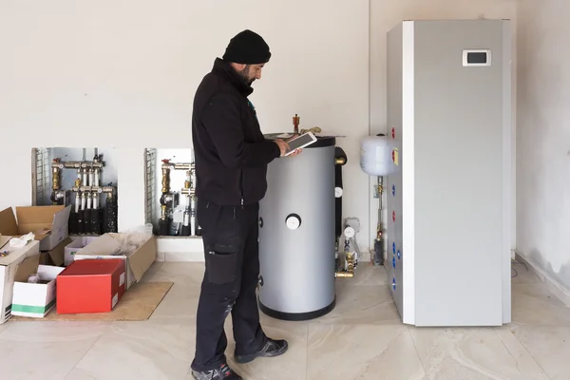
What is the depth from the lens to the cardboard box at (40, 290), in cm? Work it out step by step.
Opposite edges: (11, 314), (64, 267)
True span across the view ≈ 39.4 cm
Span in the image = √((64 - 11)² + (314 - 267)²) = 71 px
Focal length ≈ 530 px
Distance from the camera = focal length · true span / span in the image = 530 · 39.4 / 71 = 294.1 cm
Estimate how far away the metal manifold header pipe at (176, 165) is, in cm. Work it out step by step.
Opposite edges: (162, 163), (194, 166)
True span across the view ≈ 24.9 cm
Span in the image = √((194 - 162)² + (166 - 163)²) = 32 px
Distance from the camera = focal length · true span / span in the image = 530 · 24.9 / 32 = 412.4 cm
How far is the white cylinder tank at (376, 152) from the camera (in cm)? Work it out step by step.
Opposite edges: (377, 134), (377, 176)
True span across the view ≈ 25.8 cm
Span in the image = 176 - 134 = 42 px
Distance from the camera = focal length · true span / span in the image = 530 · 25.8 / 42 = 325.6 cm
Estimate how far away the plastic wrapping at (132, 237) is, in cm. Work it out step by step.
Opposite edges: (113, 254), (150, 223)
True span across the view ≈ 34.7 cm
Span in the image = √((150 - 113)² + (254 - 223)²) = 48 px
Distance from the camera = focal length · true span / span in the image = 530 · 34.7 / 48 = 383.1 cm
